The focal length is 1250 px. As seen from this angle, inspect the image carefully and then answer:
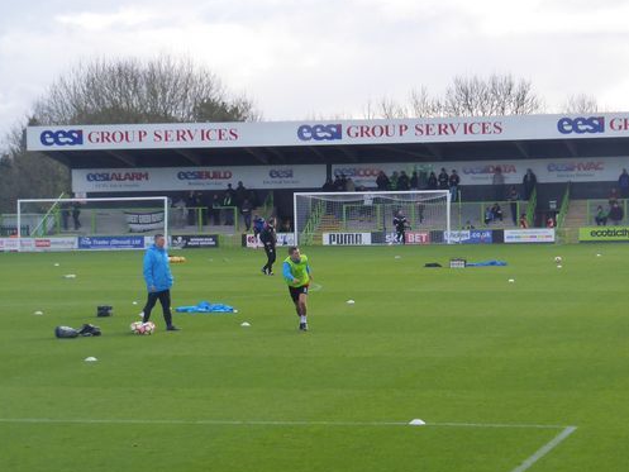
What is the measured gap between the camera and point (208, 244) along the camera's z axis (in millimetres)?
70837

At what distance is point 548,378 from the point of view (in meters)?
17.7

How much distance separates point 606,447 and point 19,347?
13434 millimetres

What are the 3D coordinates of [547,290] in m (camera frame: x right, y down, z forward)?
(6.43, 1.50, 34.25)

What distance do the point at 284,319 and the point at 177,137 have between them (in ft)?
161

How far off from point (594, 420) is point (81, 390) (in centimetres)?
732

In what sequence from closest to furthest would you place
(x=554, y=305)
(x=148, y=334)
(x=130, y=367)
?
(x=130, y=367)
(x=148, y=334)
(x=554, y=305)

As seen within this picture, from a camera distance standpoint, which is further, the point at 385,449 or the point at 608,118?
the point at 608,118

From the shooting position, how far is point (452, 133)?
7230cm

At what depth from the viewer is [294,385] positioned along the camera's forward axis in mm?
17645

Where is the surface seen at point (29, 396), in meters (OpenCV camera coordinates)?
(-3.89, 2.20, 17.08)

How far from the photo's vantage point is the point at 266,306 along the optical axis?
30600 millimetres

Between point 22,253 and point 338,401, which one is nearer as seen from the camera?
point 338,401

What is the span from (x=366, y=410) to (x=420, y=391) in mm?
1640

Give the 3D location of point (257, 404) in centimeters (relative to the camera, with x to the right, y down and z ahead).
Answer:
(-73, 216, 1598)

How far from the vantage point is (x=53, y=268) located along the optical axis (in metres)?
50.6

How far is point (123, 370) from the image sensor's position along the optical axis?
1963 cm

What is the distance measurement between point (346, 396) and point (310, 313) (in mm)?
12378

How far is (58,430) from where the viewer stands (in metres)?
14.3

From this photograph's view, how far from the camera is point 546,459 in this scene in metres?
12.0

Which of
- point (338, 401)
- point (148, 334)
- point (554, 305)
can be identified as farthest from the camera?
point (554, 305)

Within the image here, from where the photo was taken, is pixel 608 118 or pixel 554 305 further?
pixel 608 118

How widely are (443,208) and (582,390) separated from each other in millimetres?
54435
